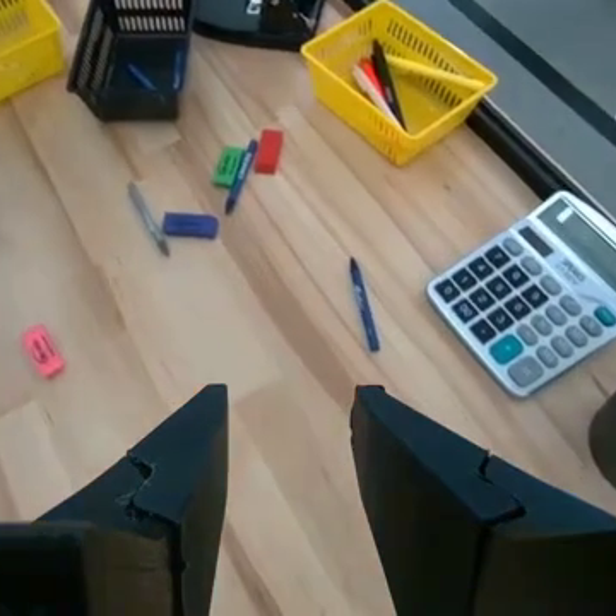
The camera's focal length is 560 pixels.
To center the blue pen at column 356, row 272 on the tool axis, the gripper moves 8.7 cm to the right and 8.3 cm down.
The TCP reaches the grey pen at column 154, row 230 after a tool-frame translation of 9.3 cm to the left, 5.5 cm down and 41.4 cm forward.
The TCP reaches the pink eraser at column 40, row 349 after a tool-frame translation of 18.2 cm to the left, 13.9 cm down and 33.1 cm forward.
